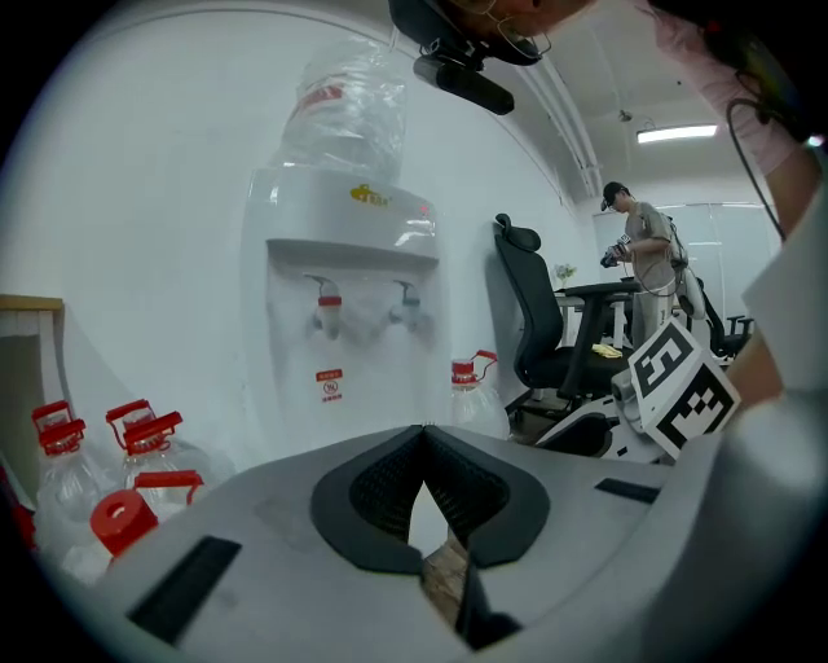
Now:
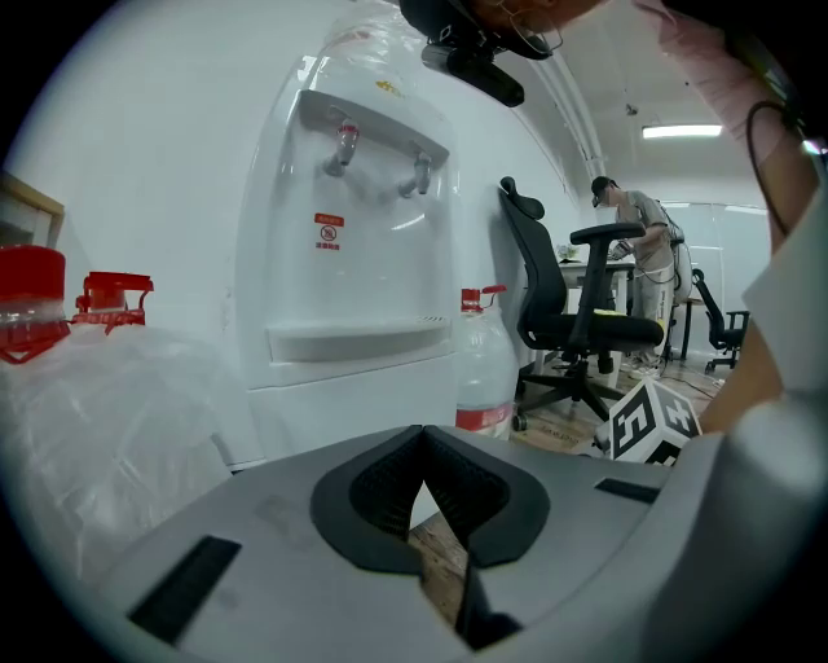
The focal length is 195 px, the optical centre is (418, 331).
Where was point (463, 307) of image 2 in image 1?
[456, 381]
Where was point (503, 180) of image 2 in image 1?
[498, 216]
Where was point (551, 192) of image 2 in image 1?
[548, 206]
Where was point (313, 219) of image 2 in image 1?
[315, 379]
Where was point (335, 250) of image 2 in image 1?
[338, 399]
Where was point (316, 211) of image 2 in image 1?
[316, 371]
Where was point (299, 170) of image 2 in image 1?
[291, 337]
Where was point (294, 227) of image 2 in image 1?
[301, 391]
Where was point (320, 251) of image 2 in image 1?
[326, 404]
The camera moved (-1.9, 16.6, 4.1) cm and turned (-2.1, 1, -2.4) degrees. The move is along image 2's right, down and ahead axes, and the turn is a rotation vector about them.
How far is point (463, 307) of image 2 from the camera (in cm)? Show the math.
In image 1: (456, 381)
Lens distortion: small
Without the rotation = (456, 381) rotated by (2.1, -1, 2.4) degrees = (450, 375)
Parallax in y = 375 − 307 = 68 px
Pixels from centre = 375 − 331 = 44 px
Depth = (focal length × move down − pixels from centre × move ahead) / parallax = (195 × 16.6 − 44 × 4.1) / 68 = (3237 − 180.4) / 68 = 3056.6 / 68 = 44.9 cm
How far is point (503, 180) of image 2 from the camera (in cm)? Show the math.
In image 1: (498, 216)
Lens distortion: too large to triangulate
Depth ≈ 76.9 cm
